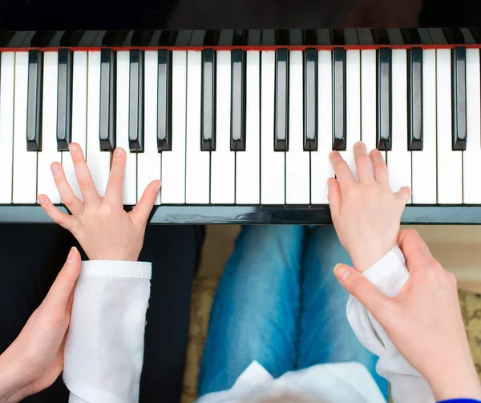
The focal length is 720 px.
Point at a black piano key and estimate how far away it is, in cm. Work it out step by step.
Location: (458, 98)
Edges: (458, 47), (459, 150)
Size in pixels = √((459 - 458)² + (150 - 47)²) = 103 px
Real size ≈ 9.6 cm
Depth = focal length × real size / size in pixels = 720 × 9.6 / 103 = 67.1 cm
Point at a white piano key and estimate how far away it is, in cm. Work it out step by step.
Location: (446, 135)
Edges: (441, 49), (450, 203)
Size in pixels = √((450 - 441)² + (203 - 49)²) = 154 px
Real size ≈ 14.5 cm
Depth = focal length × real size / size in pixels = 720 × 14.5 / 154 = 67.8 cm
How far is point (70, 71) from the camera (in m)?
0.686
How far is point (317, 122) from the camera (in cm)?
67.8
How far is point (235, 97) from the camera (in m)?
0.678
